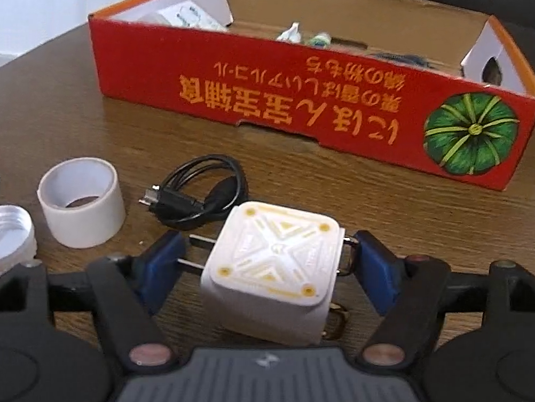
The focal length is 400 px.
Does sliding the red cardboard box located at (x=311, y=106) across to the white plug adapter bring it closer to the camera or take it farther from the camera?
[A] closer
[B] farther
A
From this view, does the white plug adapter appear wider than 2 inches?
[A] Yes
[B] No
B
Compared to the white plug adapter, is the red cardboard box located at (x=311, y=106) down or up on screen?
[A] down
[B] up
B
